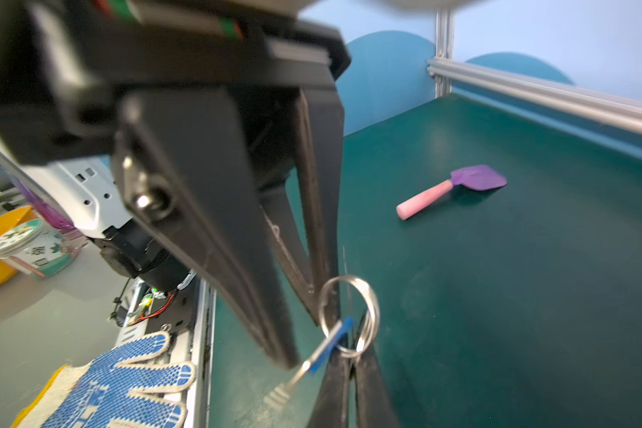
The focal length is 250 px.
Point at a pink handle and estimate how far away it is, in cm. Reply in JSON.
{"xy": [431, 194], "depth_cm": 41.7}
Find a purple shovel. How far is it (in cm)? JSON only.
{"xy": [478, 177], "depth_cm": 43.6}
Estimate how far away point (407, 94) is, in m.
0.735
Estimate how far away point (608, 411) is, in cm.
21.4
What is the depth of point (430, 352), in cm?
27.3
